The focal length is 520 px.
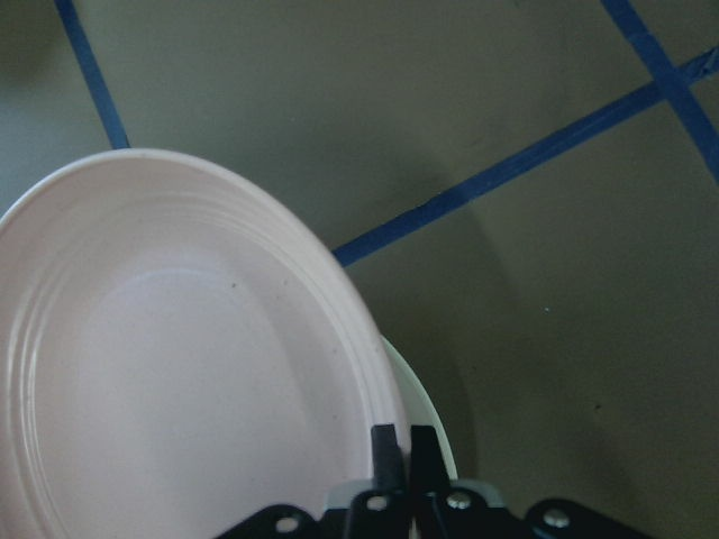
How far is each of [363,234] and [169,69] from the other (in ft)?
0.461

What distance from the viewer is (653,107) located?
22.8 centimetres

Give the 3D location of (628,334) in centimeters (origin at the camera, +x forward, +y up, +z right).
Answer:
(22.2, -2.7, 11.3)

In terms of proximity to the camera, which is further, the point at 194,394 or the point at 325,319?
the point at 194,394

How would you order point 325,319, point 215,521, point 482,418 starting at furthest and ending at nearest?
point 482,418 → point 215,521 → point 325,319

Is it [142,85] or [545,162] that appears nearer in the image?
[545,162]

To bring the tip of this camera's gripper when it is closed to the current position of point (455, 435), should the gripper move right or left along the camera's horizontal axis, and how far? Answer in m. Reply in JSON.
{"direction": "right", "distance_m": 0.029}

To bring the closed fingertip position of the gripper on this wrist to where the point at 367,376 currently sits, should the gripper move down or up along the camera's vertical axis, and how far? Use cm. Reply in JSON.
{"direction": "up", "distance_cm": 2.6}

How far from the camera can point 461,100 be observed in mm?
245

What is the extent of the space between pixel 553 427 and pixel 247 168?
188mm

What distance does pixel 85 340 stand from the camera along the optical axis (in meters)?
0.210

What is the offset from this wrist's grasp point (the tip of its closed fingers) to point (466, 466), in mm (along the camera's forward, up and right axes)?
(69, -29, 33)

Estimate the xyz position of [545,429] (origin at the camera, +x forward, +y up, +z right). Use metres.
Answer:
(0.225, -0.068, 0.079)

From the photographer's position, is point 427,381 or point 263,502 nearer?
point 263,502

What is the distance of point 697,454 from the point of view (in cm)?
21.3

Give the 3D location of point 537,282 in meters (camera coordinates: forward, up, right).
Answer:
(0.231, -0.005, 0.078)

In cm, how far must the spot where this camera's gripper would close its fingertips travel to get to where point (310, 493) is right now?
3.8

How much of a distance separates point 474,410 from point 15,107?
299 mm

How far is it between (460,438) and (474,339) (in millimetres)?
44

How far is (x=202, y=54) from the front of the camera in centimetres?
27.4

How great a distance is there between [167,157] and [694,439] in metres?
0.231

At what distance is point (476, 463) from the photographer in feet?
0.751

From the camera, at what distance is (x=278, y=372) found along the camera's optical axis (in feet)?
0.590

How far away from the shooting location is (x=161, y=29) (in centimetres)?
28.1

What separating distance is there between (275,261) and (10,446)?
13.9cm

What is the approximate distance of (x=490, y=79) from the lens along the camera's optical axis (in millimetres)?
243

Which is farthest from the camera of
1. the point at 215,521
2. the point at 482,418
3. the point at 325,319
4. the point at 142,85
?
the point at 142,85
